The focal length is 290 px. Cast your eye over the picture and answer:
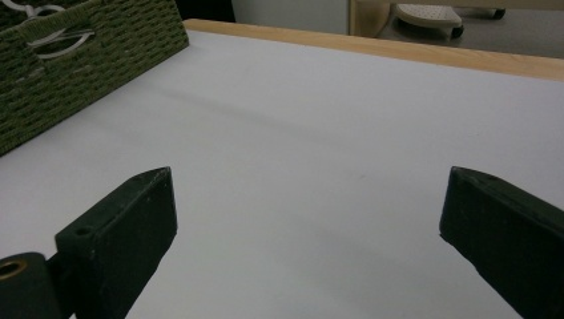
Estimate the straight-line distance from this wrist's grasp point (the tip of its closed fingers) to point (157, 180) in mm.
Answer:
54

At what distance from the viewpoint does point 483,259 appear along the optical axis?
0.254 feet

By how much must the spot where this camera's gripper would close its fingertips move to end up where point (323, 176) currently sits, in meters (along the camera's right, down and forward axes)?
(0.031, 0.009, 0.158)

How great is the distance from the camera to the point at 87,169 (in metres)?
0.328

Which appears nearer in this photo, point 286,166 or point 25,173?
point 286,166

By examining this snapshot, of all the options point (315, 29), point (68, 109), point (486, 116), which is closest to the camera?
point (486, 116)

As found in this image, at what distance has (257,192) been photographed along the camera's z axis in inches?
10.58

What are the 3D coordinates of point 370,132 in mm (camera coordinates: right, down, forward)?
(93, -28, 302)

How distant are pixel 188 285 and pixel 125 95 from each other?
341 millimetres

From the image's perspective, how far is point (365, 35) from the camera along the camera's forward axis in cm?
159.6

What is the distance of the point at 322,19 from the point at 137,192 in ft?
5.339

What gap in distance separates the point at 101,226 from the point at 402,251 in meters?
0.200

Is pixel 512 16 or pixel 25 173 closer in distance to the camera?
pixel 25 173

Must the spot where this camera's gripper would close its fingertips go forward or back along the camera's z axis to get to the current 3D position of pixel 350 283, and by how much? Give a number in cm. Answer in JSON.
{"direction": "forward", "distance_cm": 8.6}

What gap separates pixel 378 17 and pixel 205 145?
5.633 ft

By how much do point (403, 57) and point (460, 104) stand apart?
0.451 ft

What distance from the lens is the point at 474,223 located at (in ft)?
0.259

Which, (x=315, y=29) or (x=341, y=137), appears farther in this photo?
(x=315, y=29)

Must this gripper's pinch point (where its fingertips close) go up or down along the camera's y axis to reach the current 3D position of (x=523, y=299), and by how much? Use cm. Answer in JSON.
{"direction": "down", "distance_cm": 2.7}

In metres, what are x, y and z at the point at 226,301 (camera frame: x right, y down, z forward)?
(-0.038, 0.100, 0.202)

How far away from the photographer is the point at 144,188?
7.5 centimetres

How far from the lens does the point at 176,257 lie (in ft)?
0.764

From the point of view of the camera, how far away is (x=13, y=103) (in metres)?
0.363

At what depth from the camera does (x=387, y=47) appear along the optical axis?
0.446m

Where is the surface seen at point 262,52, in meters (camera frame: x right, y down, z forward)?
(-0.031, -0.175, 0.474)

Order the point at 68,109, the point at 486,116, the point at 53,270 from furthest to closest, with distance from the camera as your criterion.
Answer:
the point at 68,109
the point at 486,116
the point at 53,270

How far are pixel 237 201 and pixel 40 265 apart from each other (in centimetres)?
21.1
